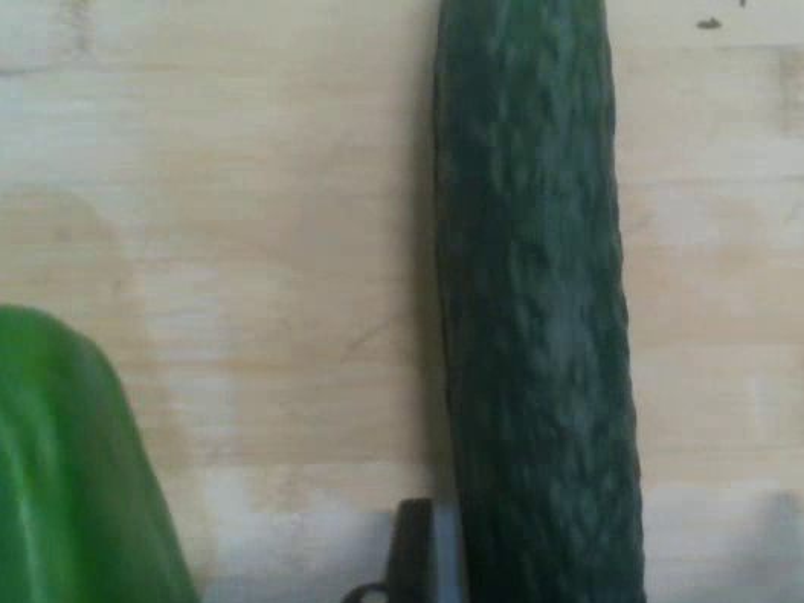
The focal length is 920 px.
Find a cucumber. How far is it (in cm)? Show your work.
Position in the image: (528, 245)
Edge pixels: (444, 341), (625, 328)
Size in pixels = sqrt((625 - 444)**2 + (341 - 328)**2) = 181 px
True size ~ 3.5 cm
Distance from the camera = focal length * true size / size in pixels = 920 * 3.5 / 181 = 17.8 cm
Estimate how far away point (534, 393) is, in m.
0.168
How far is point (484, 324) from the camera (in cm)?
17.3
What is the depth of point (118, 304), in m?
0.212
